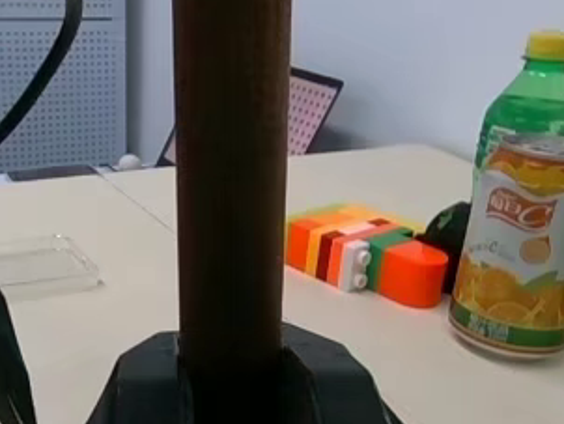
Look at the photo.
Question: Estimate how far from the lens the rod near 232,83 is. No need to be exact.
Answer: 8 centimetres

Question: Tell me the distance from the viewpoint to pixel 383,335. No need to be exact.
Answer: 43 centimetres

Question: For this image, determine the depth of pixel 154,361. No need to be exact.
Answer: 8 centimetres

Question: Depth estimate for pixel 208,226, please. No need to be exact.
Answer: 8 centimetres

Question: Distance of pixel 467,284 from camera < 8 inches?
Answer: no

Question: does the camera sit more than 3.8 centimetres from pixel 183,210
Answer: yes

